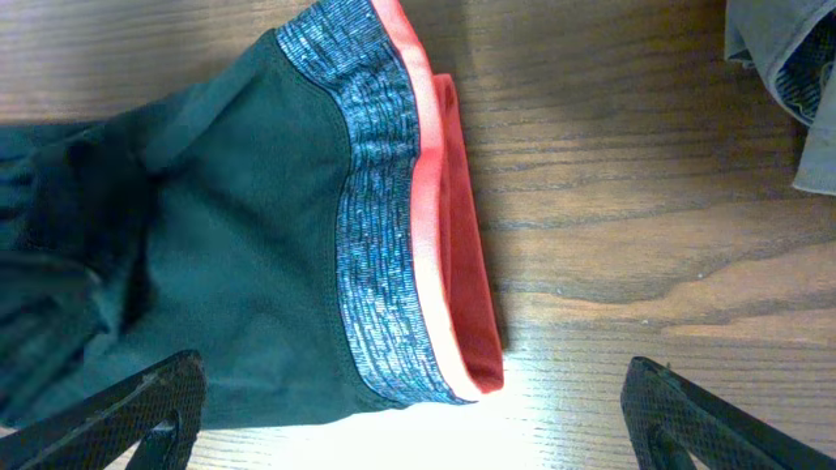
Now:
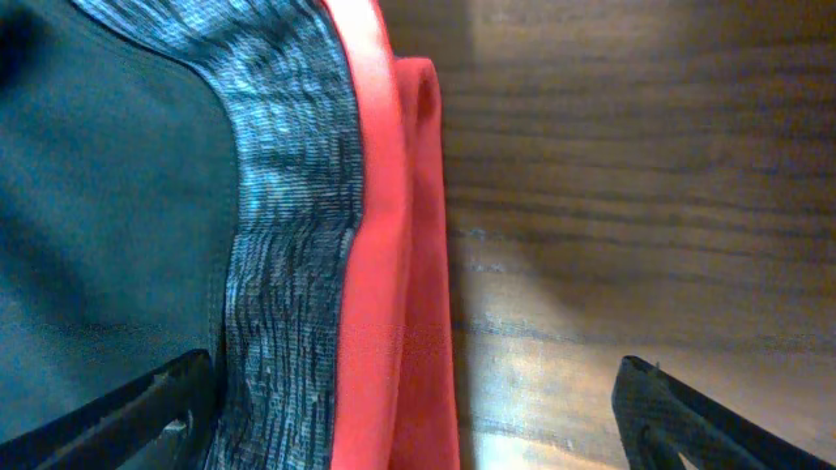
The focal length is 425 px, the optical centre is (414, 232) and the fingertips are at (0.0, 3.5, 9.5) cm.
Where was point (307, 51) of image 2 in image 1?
[389, 76]
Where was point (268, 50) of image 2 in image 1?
[369, 78]
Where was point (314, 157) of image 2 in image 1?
[392, 131]
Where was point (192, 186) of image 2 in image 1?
[325, 158]
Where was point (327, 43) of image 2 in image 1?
[399, 70]
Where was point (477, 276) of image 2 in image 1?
[490, 196]
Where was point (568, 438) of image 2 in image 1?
[557, 287]
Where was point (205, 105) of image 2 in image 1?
[333, 113]
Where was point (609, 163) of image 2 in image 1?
[557, 120]
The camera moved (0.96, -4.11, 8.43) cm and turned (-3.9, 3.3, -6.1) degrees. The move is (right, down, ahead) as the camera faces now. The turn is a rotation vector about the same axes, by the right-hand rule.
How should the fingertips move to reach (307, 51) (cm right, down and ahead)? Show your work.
Match in image 1: (389, 76)
Lens distortion: small
With the camera's turn undone = (389, 76) rotated by (3.9, -3.3, 6.1) degrees = (382, 38)
Shift in x = 382 − 307 = 75 px
Pixels from centre = 382 − 414 = -32 px
Depth = (focal length × move right − pixels from centre × move ahead) ÷ shift = (425 × 0.96 − (-32) × 8.43) ÷ 75 = (408 − (-269.76)) ÷ 75 = 677.76 ÷ 75 = 9.0 cm
Right of the camera = (x − centre x) × depth ÷ focal length = (307 − 414) × 9.0 ÷ 425 = -2.3 cm
Down from the camera = (y − centre y) × depth ÷ focal length = (51 − 232) × 9.0 ÷ 425 = -3.8 cm
Offset = (right, down, depth) − fingertips = (-2.3, -3.8, 9.0) − (0.0, 3.5, 9.5) = (-2.3, -7.3, -0.5) cm
Would closing now pinch that exact spot? no
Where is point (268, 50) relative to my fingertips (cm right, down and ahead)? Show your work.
Match in image 1: (369, 78)
Lens distortion: small
With the camera's turn undone = (369, 78) rotated by (3.9, -3.3, 6.1) degrees = (361, 38)
Shift in x = 361 − 268 = 93 px
Pixels from centre = 361 − 414 = -53 px
Depth = (focal length × move right − pixels from centre × move ahead) ÷ shift = (425 × 0.96 − (-53) × 8.43) ÷ 93 = (408 − (-446.79)) ÷ 93 = 854.79 ÷ 93 = 9.2 cm
Right of the camera = (x − centre x) × depth ÷ focal length = (268 − 414) × 9.2 ÷ 425 = -3.2 cm
Down from the camera = (y − centre y) × depth ÷ focal length = (50 − 232) × 9.2 ÷ 425 = -3.9 cm
Offset = (right, down, depth) − fingertips = (-3.2, -3.9, 9.2) − (0.0, 3.5, 9.5) = (-3.2, -7.4, -0.3) cm
Would closing now pinch that exact spot? no
